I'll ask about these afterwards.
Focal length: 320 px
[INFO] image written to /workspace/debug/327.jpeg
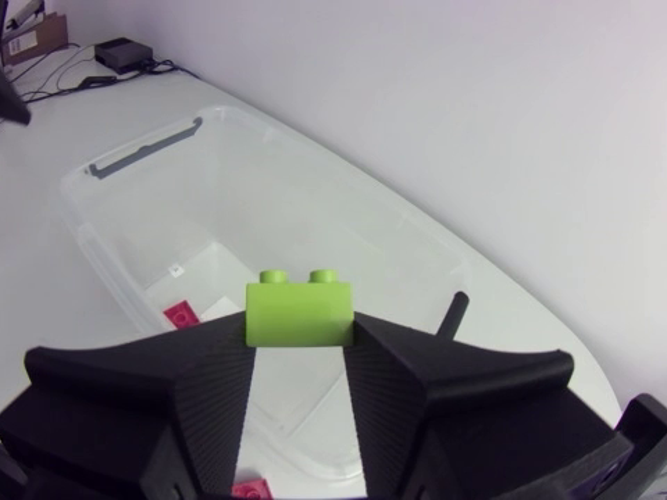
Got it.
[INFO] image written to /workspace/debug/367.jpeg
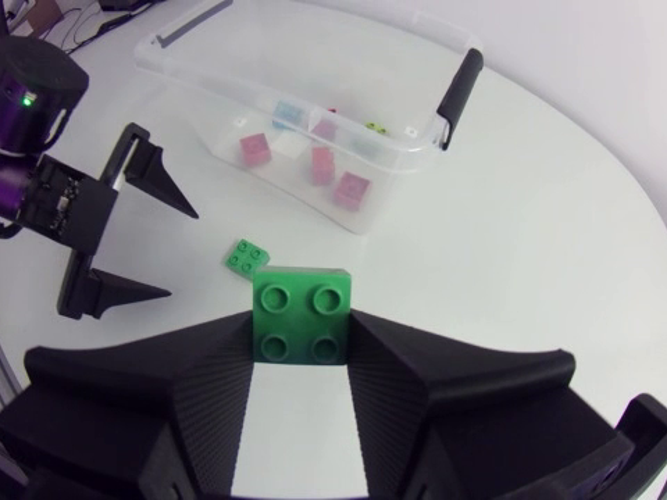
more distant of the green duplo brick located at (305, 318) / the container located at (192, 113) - the container
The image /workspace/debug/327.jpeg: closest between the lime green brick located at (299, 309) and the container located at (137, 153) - the lime green brick
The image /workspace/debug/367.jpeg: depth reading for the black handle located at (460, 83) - 178mm
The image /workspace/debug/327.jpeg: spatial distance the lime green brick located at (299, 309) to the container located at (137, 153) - 231mm
